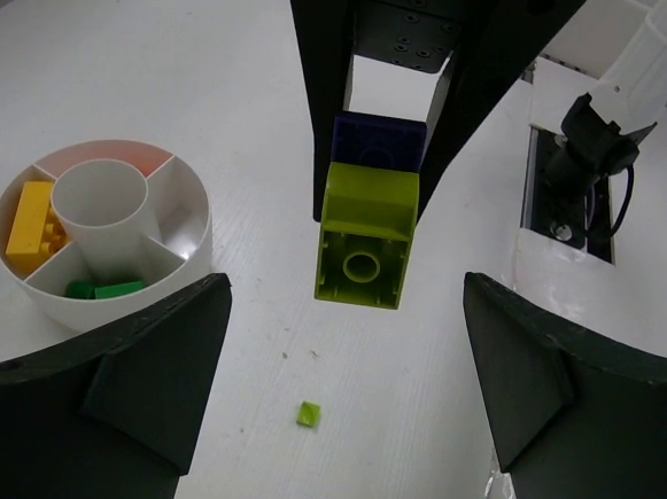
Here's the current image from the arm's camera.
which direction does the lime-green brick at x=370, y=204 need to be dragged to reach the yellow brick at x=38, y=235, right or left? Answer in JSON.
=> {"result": "left"}
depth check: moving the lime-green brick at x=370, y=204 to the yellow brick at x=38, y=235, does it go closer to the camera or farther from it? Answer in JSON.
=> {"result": "farther"}
